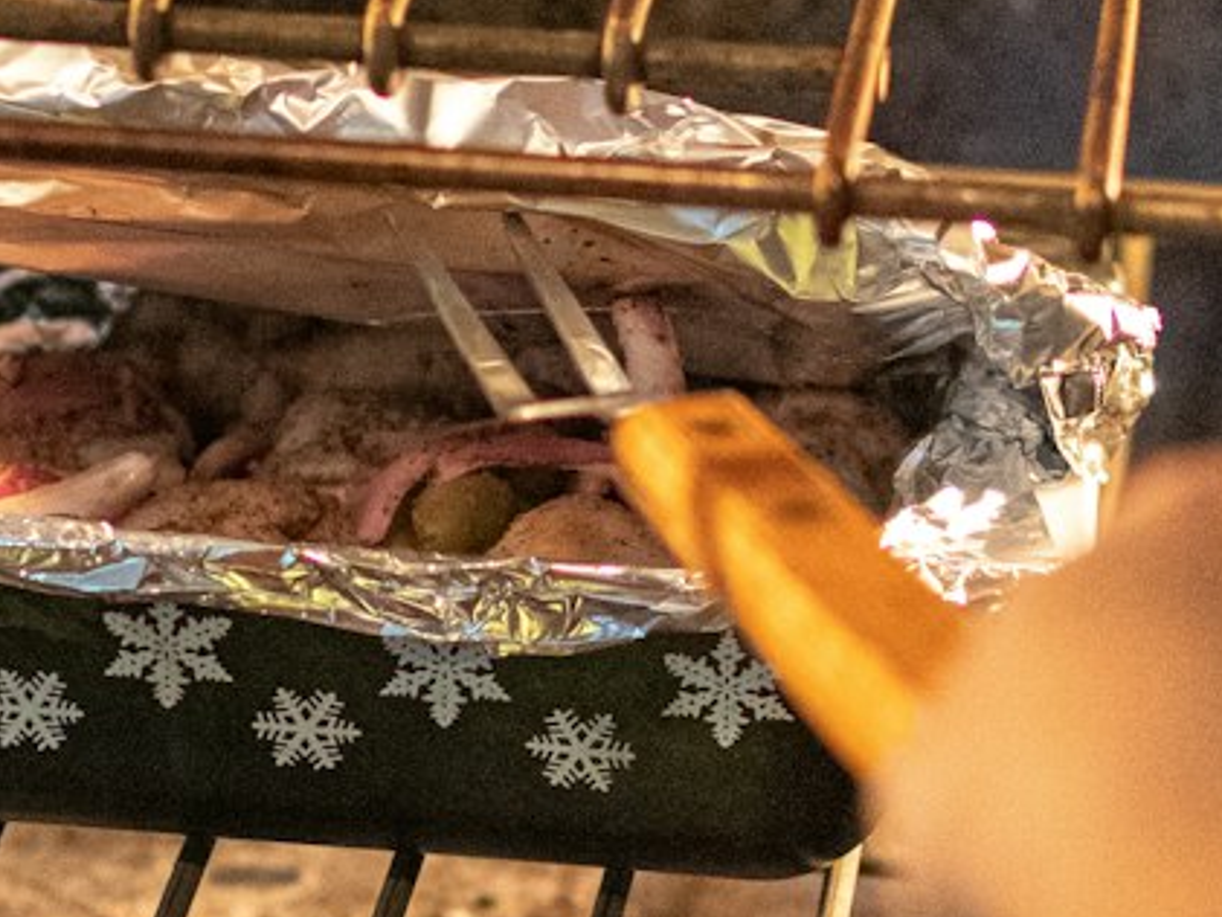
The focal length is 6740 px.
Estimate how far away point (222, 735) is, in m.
1.158
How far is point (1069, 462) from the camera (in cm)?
116.5
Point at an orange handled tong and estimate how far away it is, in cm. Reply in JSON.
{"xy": [735, 517], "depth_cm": 97.3}
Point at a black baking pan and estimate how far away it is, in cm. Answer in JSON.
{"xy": [155, 715], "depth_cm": 115.7}
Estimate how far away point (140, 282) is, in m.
1.243
